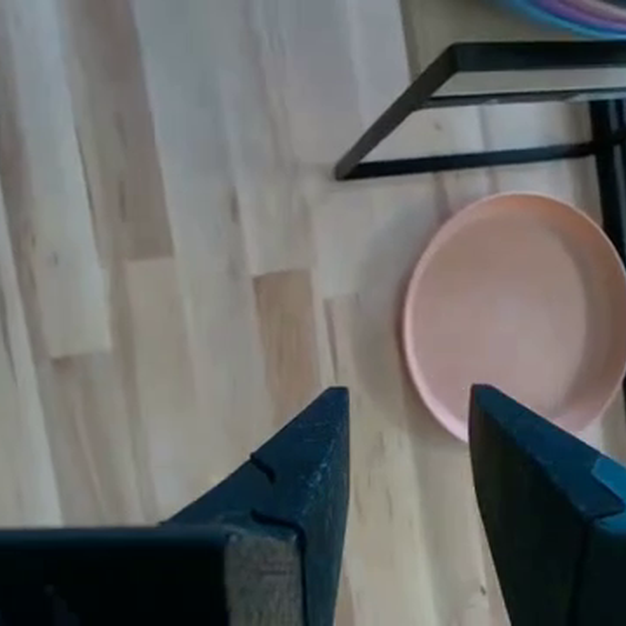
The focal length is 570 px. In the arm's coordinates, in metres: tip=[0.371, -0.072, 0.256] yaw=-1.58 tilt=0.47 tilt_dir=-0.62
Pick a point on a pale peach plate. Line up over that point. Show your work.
Pale peach plate: at (517, 303)
Where the gripper would land: (262, 351)
Gap right in the image ≈ 0.189 m
Gap up in the image ≈ 0.034 m
Image right, in the arm's axes = (cos(yaw), sin(yaw)) = (cos(-1.58), sin(-1.58)) = (-0.009, -1.000)
Image up, in the arm's axes = (-sin(yaw), cos(yaw)) = (1.000, -0.009)
Move = gap right × image right + gap up × image up = 0.189 × (-0.009, -1.000) + 0.034 × (1.000, -0.009) = (0.032, -0.189) m
Goal = tip + move = (0.371, -0.072) + (0.032, -0.189) = (0.403, -0.261) m
Distance to move = √(0.032² + (-0.189)²) = 0.192 m
Lined up to begin with (within 0.02 m)? 0.192 ≥ 0.02, so no
